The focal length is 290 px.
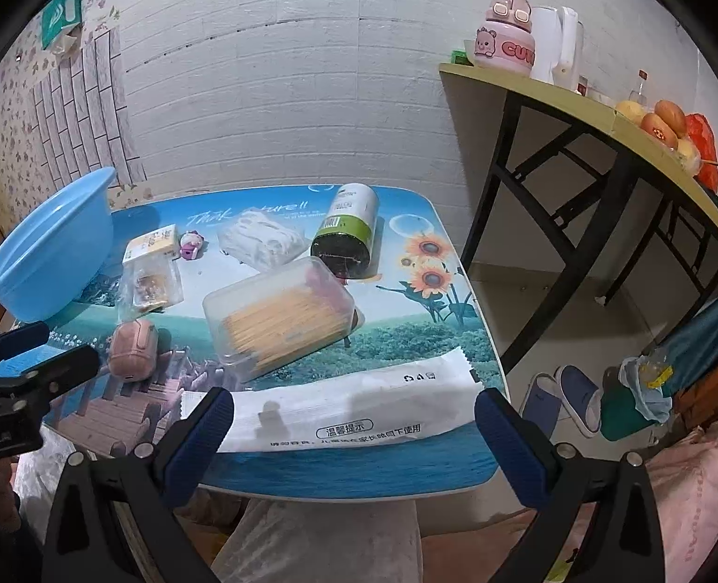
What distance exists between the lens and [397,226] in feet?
1.00

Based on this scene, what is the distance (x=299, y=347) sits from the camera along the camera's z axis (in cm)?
17.4

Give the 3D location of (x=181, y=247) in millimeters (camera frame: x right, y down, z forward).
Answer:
(-180, -47, 249)

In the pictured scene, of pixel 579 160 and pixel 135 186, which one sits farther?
pixel 135 186

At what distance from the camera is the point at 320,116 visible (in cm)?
64.6

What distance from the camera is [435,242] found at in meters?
0.29

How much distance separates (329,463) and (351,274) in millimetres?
147

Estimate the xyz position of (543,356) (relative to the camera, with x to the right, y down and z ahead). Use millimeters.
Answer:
(637, 214, 819)

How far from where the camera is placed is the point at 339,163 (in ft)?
2.46

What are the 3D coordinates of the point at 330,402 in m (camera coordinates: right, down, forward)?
(-0.015, 0.060, 0.147)

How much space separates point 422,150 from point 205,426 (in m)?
0.81

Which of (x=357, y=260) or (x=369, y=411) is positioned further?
(x=357, y=260)

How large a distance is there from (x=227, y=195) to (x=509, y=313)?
0.99m

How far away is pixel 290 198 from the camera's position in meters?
0.34

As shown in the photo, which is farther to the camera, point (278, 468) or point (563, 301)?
point (563, 301)

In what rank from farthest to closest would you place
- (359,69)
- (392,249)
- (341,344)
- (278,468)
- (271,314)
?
1. (359,69)
2. (392,249)
3. (341,344)
4. (271,314)
5. (278,468)

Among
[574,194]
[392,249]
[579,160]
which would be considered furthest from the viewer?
[574,194]

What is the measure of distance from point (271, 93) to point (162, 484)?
800 mm

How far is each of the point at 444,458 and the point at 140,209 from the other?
50.6 cm

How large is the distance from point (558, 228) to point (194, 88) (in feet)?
3.04

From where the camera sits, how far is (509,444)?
0.07 m

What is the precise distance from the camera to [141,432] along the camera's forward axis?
0.422ft

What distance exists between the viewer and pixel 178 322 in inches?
7.73
